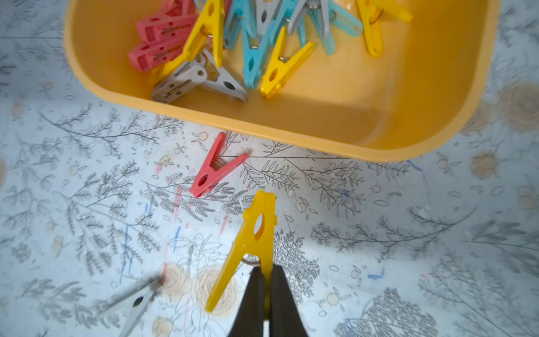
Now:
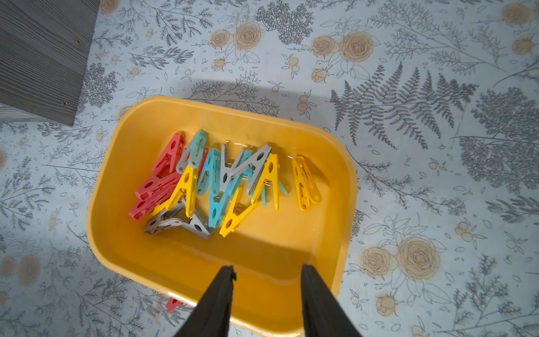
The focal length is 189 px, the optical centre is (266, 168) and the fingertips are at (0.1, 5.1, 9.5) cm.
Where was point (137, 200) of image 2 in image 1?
[140, 40]
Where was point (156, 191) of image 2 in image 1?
[166, 34]
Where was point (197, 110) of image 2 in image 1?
out of view
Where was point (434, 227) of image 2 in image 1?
out of view
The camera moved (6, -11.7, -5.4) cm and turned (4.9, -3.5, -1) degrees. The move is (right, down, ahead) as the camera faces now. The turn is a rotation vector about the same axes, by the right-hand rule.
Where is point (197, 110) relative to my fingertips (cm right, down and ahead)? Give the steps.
Same point in image 1: out of view, so can't triangulate
Depth by eye ≈ 19.8 cm
Right of the camera ≈ -7.2 cm
Down from the camera ≈ -5.6 cm
From the fingertips = (right, down, depth) - fingertips = (-7.2, -5.6, 19.8) - (0.1, 5.1, 9.5) = (-7.3, -10.7, 10.3) cm
Would closing now pinch that exact spot? no
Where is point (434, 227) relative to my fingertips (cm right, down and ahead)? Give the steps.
Same point in image 1: out of view, so can't triangulate
Depth by eye ≈ 19.8 cm
Right of the camera ≈ 17.6 cm
Down from the camera ≈ 5.7 cm
From the fingertips = (right, down, depth) - fingertips = (17.6, 5.7, 19.8) - (0.1, 5.1, 9.5) = (17.5, 0.6, 10.3) cm
Would closing now pinch that exact spot? no
